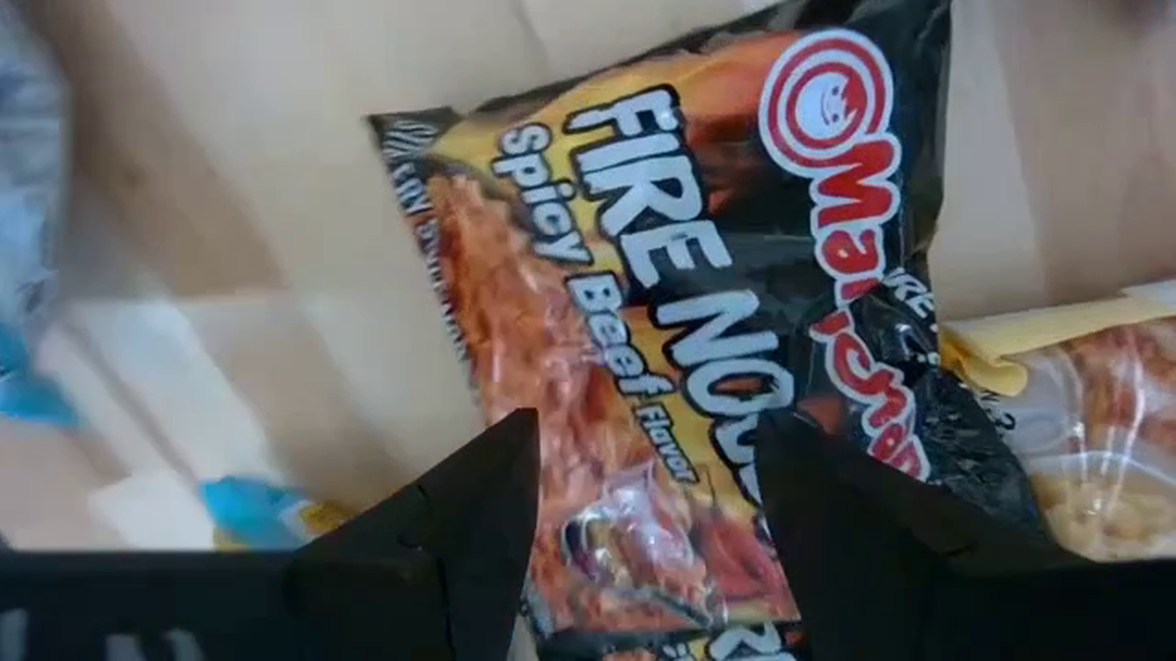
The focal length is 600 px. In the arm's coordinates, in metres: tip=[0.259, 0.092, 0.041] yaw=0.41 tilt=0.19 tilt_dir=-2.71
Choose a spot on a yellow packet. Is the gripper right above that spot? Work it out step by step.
Yellow packet: at (1103, 423)
Going straight down, the gripper lands at: (657, 426)
Gap right in the image ~ 0.084 m
Gap up in the image ~ 0.002 m
Image right, in the arm's axes = (cos(yaw), sin(yaw)) = (cos(0.41), sin(0.41)) = (0.917, 0.399)
Image up, in the arm's axes = (-sin(yaw), cos(yaw)) = (-0.399, 0.917)
Move = gap right * image right + gap up * image up = 0.084 * (0.917, 0.399) + 0.002 * (-0.399, 0.917) = (0.076, 0.035) m
Goal = tip + move = (0.259, 0.092) + (0.076, 0.035) = (0.335, 0.127) m
Length of the move = sqrt(0.076**2 + 0.035**2) = 0.084 m
Lined up (within 0.02 m)? 0.084 >= 0.02, so no
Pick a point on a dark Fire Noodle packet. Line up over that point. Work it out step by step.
Dark Fire Noodle packet: at (715, 314)
Going straight down, the gripper lands at: (657, 426)
Gap right in the image ~ 0.009 m
Gap up in the image ~ 0.023 m
Image right, in the arm's axes = (cos(yaw), sin(yaw)) = (cos(0.41), sin(0.41)) = (0.917, 0.399)
Image up, in the arm's axes = (-sin(yaw), cos(yaw)) = (-0.399, 0.917)
Move = gap right * image right + gap up * image up = 0.009 * (0.917, 0.399) + 0.023 * (-0.399, 0.917) = (-0.001, 0.025) m
Goal = tip + move = (0.259, 0.092) + (-0.001, 0.025) = (0.258, 0.117) m
Length of the move = sqrt((-0.001)**2 + 0.025**2) = 0.025 m
Already lined up (within 0.02 m)? 0.025 >= 0.02, so no
